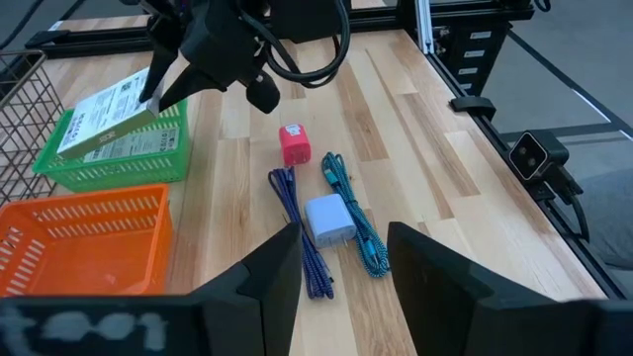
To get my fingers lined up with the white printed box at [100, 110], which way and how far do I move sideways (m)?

Around 0.239 metres to the left.

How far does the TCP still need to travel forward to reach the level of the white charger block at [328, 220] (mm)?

190 millimetres more.

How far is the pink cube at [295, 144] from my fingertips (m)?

roughly 0.285 metres

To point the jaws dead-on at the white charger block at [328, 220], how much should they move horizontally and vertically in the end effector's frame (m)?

It's 0.001 metres to the left and 0.089 metres down in the gripper's frame.

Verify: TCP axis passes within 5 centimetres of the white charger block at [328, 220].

No

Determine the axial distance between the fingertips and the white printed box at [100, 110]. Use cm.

Roughly 24.0 centimetres ahead of the tips.

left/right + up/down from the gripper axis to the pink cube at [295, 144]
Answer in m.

Aligning the claw with the pink cube at [295, 144] in the tool frame takes 0.039 metres to the left and 0.035 metres down.

